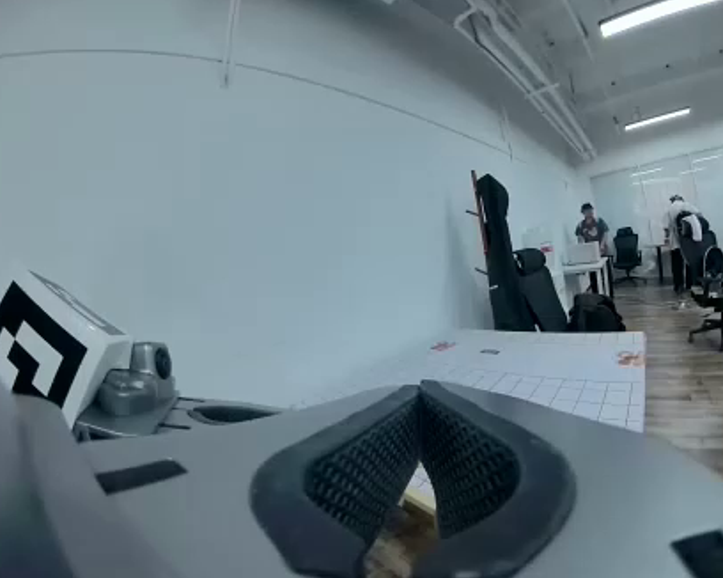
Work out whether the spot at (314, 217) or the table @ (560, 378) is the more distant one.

The spot at (314, 217).

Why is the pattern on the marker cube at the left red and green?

It isn't, the marker pattern is black and white.

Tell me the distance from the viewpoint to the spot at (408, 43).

Roughly 59.4in.

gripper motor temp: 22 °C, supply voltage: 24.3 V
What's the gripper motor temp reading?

22 °C

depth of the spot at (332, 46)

Roughly 46.1in.

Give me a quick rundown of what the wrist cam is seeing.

The gripper's dark textured fingers are in the foreground, with a white grid-marked surface just beyond them. A big plain wall fills the left and middle, with a black-and-white marker cube at the left edge. On the right, the room opens up to office chairs, a wood-look floor and two people in the background.

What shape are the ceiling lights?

Long, narrow rectangles

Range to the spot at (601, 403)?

Roughly 19.9in.

